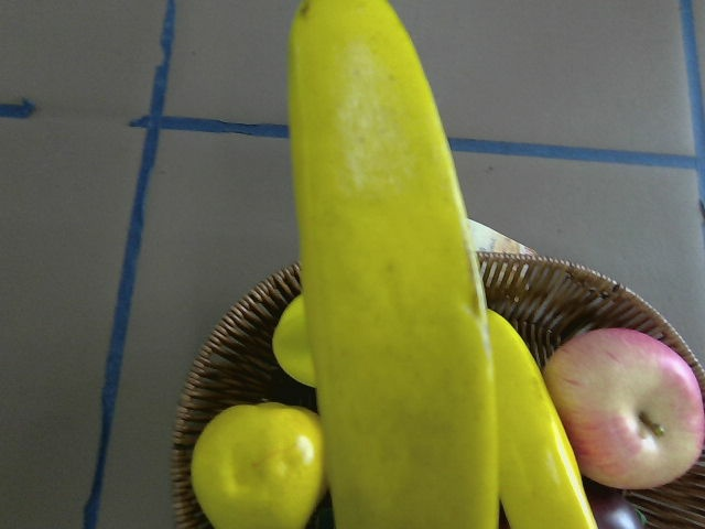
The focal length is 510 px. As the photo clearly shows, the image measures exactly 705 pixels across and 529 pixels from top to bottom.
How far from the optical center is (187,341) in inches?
13.15

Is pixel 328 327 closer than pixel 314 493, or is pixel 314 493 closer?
pixel 328 327

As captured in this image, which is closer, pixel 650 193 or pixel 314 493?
pixel 314 493

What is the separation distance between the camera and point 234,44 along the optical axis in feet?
1.26

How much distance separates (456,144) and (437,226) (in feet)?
0.85

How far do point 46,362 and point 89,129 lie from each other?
16.4 cm

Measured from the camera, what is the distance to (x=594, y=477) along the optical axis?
10.24 inches

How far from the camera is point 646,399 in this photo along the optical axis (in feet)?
0.82

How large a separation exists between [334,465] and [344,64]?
0.355 feet

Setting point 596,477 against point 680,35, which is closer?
point 596,477

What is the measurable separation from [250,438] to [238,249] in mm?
143

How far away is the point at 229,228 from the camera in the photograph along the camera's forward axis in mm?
351

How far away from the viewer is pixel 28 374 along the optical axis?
1.073 ft

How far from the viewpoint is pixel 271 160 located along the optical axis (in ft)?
1.19

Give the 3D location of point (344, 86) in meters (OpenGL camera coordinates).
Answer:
(-0.003, 0.049, -0.141)

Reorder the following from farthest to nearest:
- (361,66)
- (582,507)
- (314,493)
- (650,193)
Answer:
(650,193) > (314,493) > (582,507) > (361,66)

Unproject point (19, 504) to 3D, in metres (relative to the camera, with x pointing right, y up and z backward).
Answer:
(-0.205, -0.148, -0.310)

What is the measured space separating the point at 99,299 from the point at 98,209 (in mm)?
63

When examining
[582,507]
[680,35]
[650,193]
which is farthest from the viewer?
[680,35]

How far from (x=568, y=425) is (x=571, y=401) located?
0.49 inches

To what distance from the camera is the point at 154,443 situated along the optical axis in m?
0.32

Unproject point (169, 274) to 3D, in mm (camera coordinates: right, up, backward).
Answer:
(-124, -8, -343)

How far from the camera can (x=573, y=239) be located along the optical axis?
357 millimetres
